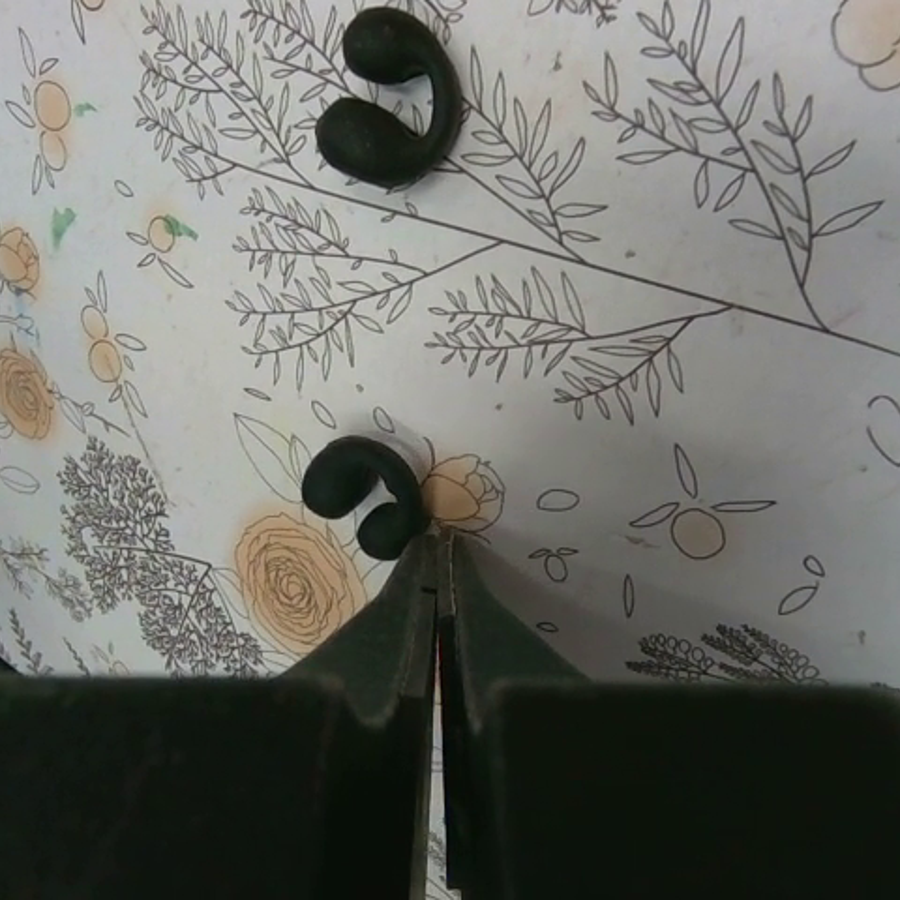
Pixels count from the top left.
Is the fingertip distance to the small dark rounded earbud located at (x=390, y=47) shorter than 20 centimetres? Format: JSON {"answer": true}
